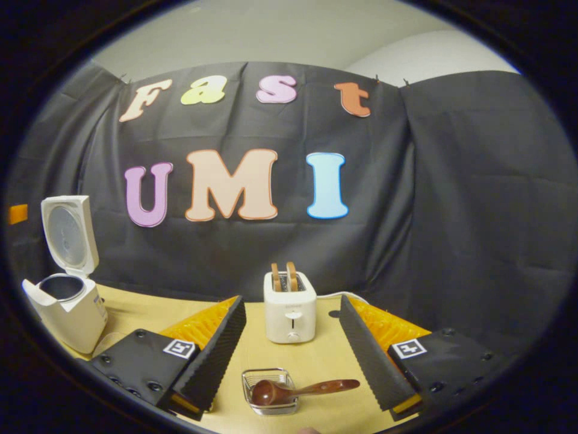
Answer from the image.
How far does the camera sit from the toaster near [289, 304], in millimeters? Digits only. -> 364
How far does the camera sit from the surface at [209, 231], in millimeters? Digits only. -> 667
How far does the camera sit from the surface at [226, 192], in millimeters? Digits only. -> 676
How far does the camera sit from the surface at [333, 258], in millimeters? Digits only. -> 689
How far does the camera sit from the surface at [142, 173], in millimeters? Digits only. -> 616
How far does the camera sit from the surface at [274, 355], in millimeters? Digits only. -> 329
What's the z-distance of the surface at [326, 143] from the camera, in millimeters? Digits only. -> 757
